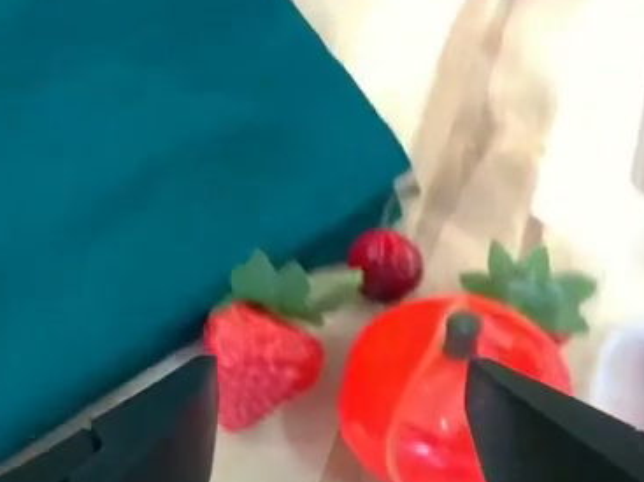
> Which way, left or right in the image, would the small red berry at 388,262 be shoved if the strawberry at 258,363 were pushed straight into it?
right
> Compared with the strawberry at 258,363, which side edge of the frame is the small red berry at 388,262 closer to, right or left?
right
